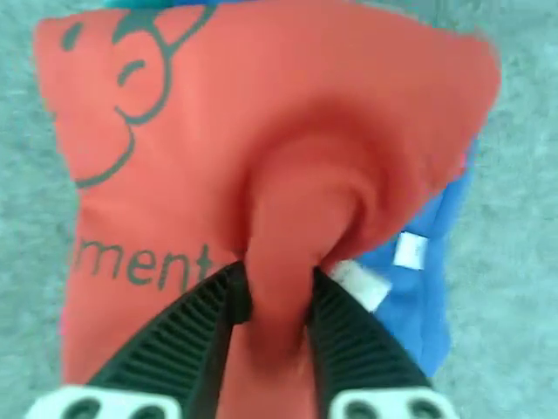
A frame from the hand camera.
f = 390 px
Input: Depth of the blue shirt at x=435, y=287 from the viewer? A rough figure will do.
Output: It's 8 inches away.
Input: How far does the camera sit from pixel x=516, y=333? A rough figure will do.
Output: Approximately 9 inches.
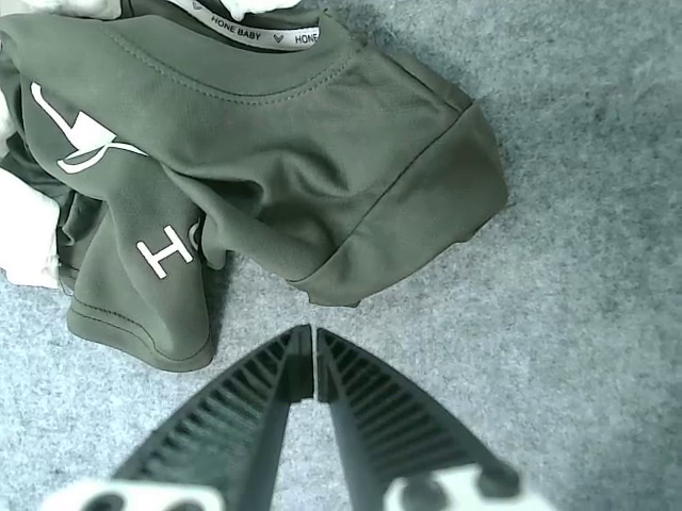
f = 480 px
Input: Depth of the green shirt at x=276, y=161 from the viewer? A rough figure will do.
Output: It's 8 inches away.
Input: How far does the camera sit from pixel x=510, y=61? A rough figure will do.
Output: Approximately 9 inches.
